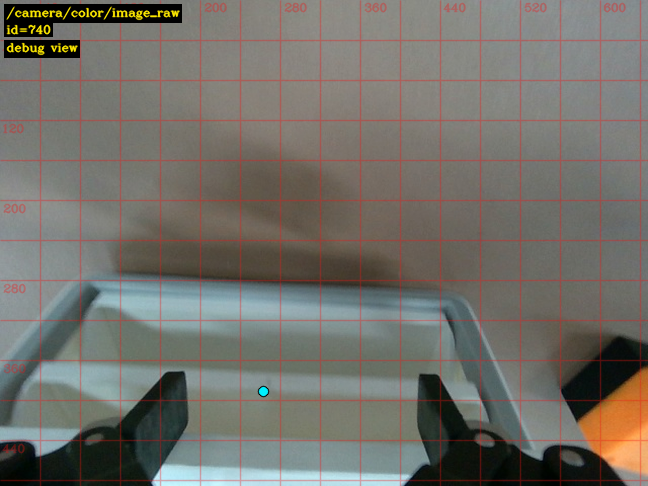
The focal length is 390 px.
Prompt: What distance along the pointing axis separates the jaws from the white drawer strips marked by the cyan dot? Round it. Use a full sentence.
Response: The forward offset of the white drawer strips marked by the cyan dot from the gripper's fingertips along the approach axis is 5 centimeters.

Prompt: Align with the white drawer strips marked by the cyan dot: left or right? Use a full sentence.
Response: To reach the white drawer strips marked by the cyan dot, the hand has to go left.

